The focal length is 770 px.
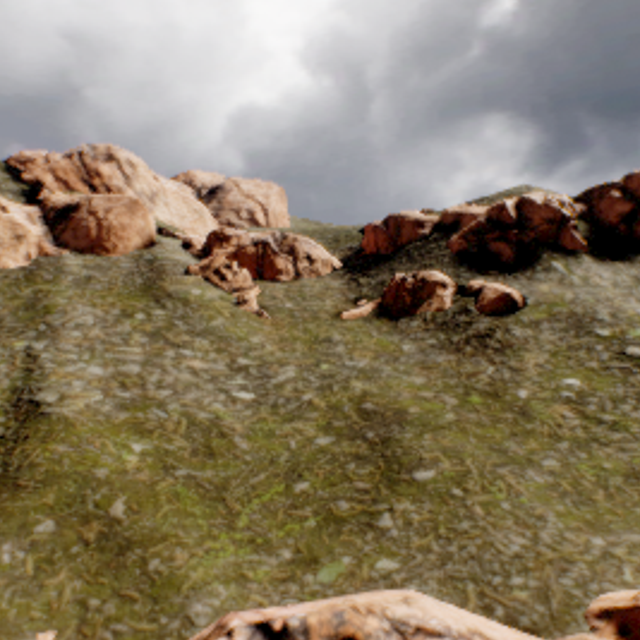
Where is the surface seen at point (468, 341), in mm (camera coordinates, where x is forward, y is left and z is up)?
(54497, -10567, -1615)

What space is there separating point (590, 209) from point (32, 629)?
59.1m

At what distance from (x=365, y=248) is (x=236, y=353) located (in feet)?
87.7

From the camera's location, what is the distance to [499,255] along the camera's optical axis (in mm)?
64174

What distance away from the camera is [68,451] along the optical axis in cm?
4007

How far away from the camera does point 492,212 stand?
6680cm

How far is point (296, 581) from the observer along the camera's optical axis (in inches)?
1256

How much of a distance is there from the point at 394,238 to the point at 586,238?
17626 millimetres

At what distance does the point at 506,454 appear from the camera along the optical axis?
40.2 m

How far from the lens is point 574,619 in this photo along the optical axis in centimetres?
2819

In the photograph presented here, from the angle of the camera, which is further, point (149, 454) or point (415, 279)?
point (415, 279)

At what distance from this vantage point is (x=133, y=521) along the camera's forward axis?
35719mm

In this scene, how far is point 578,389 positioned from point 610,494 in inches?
441

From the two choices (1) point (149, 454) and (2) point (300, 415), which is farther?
(2) point (300, 415)

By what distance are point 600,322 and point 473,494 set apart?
2348 cm

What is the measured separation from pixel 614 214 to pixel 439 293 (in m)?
19.9

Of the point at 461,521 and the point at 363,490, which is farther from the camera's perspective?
the point at 363,490

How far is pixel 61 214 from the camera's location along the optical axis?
74.0 metres

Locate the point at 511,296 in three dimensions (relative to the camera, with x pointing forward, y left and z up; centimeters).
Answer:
(5649, -1412, 168)

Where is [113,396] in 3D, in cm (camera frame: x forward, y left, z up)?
(4657, 1253, -474)

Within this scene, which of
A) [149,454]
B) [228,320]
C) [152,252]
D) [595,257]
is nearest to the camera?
[149,454]

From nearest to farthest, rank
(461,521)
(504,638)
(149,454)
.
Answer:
(504,638) → (461,521) → (149,454)

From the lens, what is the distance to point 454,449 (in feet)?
133
